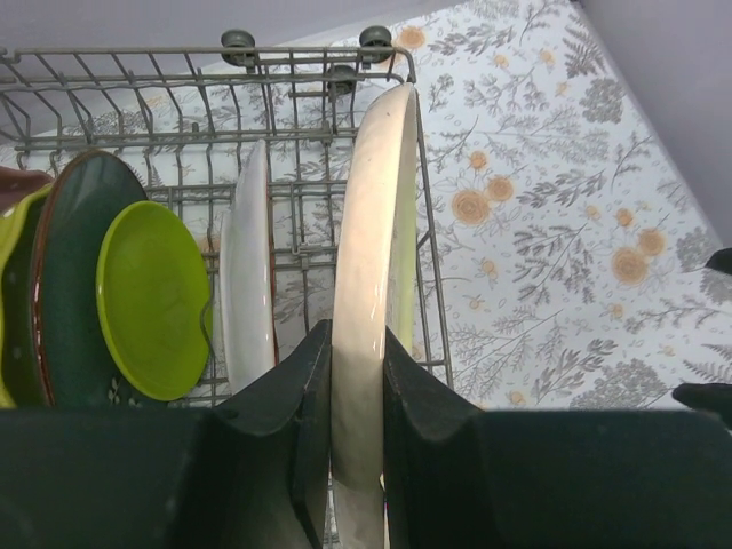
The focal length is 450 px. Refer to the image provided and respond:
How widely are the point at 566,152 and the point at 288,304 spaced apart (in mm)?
348

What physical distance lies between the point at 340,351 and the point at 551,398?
0.386 m

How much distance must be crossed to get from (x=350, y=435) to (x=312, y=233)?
0.343 metres

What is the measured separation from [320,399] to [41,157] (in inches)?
18.50

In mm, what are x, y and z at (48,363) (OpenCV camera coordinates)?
(-150, 41, 216)

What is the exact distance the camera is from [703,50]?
469mm

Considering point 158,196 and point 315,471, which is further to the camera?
point 158,196

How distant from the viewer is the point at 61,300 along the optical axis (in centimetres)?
23.3

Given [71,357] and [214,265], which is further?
[214,265]

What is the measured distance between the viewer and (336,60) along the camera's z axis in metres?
0.390

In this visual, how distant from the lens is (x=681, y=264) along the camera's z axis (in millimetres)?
481

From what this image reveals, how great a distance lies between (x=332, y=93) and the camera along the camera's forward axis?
16.87 inches

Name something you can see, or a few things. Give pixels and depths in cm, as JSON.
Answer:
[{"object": "white plate", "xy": [372, 275], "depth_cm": 11.3}]

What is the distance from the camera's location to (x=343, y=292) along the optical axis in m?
0.115

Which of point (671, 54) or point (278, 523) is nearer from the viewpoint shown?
point (278, 523)

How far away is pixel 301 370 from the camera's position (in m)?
0.101

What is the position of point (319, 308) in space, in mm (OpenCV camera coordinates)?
(-35, 28, 428)

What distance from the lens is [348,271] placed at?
0.375 feet
